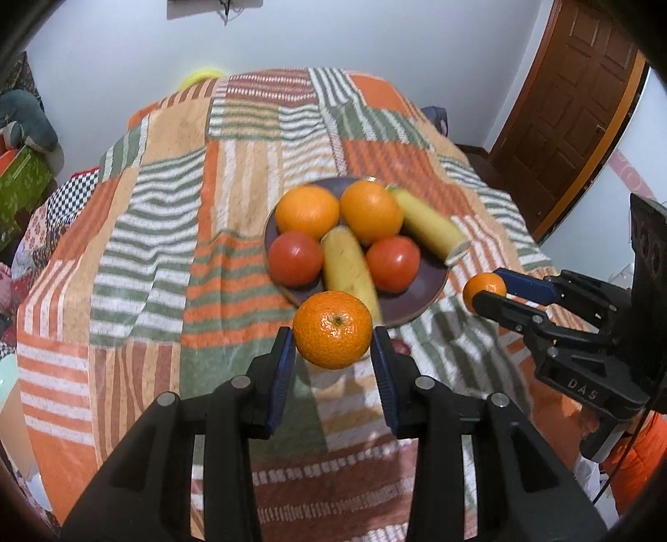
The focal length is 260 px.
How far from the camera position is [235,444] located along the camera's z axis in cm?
5.0

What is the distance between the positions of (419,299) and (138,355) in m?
0.25

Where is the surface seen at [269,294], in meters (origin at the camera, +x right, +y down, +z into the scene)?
(-0.058, 0.022, 0.223)

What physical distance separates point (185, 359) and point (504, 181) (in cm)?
229.7

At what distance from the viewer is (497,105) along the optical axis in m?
1.43

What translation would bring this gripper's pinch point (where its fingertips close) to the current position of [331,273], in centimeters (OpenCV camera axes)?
(-0.2, -3.1, 7.4)

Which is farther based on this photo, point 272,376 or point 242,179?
point 242,179

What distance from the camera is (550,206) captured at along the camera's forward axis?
4.396ft

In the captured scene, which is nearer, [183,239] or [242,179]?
[183,239]

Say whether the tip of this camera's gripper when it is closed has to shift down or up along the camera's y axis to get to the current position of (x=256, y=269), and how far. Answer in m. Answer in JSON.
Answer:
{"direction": "up", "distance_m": 0.034}

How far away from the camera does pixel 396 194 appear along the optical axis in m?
0.27

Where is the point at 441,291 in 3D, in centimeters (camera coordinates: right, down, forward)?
(10.3, 2.2, 23.2)

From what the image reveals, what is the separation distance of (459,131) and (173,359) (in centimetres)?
212.5

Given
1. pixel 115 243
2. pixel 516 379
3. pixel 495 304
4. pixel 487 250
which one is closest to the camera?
pixel 495 304

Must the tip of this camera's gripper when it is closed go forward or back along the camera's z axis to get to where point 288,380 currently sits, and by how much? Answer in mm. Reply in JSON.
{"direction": "back", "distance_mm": 38}

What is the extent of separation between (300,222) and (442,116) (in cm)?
140.5

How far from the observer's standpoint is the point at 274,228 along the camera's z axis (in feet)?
0.84

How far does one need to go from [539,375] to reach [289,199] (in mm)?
240

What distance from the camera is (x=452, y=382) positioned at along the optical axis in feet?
0.62

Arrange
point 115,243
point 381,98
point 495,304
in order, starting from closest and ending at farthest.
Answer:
point 495,304 < point 115,243 < point 381,98

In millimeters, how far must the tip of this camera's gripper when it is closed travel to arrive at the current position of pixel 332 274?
79

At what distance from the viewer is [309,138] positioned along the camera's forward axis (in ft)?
1.19

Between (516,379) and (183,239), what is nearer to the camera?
(516,379)

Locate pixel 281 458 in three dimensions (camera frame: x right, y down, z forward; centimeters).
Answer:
(-3.8, 13.5, 14.3)

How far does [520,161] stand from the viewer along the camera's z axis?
4.929ft

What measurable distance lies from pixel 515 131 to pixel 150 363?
2349mm

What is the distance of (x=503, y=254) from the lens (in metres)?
0.29
